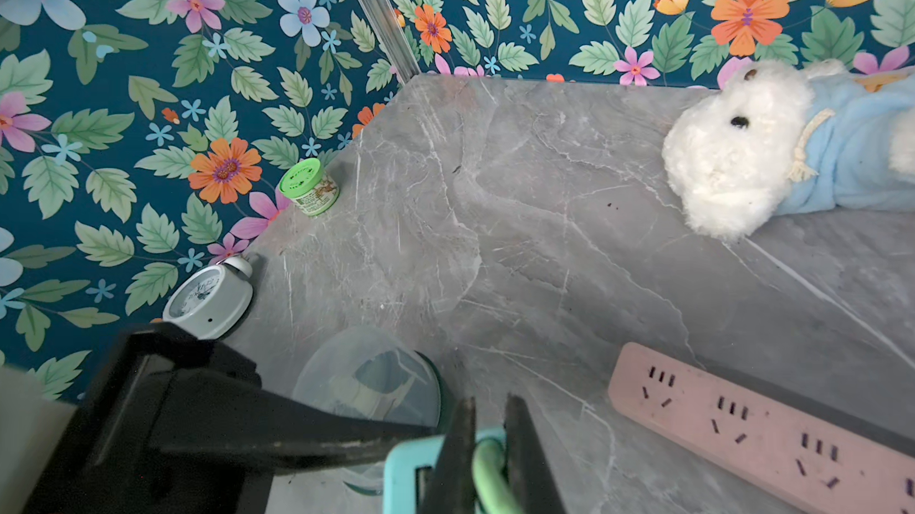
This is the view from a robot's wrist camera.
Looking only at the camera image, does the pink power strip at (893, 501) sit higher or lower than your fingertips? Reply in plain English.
In the camera image, the pink power strip at (893, 501) appears lower than the fingertips.
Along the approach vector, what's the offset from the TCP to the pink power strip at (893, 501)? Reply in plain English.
About 4.4 centimetres, forward only.
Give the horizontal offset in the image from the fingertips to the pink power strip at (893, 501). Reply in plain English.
Around 20.5 centimetres right.
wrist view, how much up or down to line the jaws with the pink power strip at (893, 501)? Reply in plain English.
Estimate: 11.8 centimetres down.
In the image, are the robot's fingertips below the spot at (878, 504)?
No.
